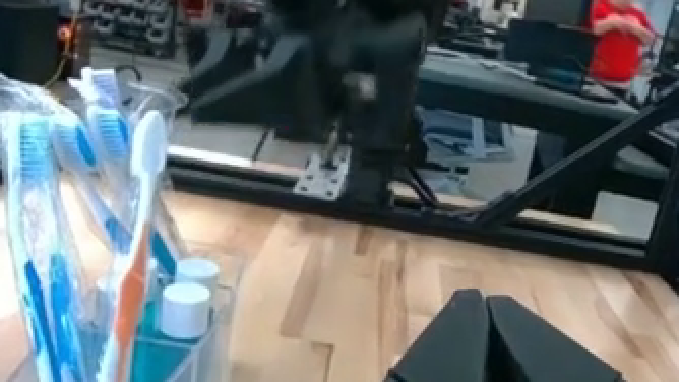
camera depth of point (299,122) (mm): 410
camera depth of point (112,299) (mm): 325
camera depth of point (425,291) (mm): 616
